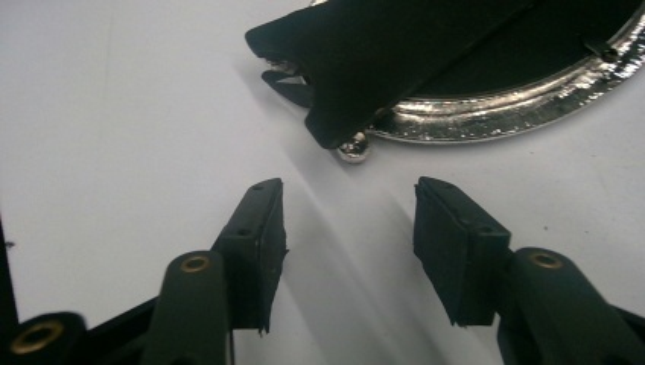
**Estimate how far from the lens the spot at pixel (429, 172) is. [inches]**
approximately 4.7 in

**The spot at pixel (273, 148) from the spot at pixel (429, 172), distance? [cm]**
approximately 6.0 cm

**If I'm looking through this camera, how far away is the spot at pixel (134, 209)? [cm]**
approximately 12.7 cm

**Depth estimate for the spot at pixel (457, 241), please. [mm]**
approximately 71 mm

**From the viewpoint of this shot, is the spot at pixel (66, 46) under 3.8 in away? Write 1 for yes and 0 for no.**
0

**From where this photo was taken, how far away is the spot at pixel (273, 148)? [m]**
approximately 0.131 m

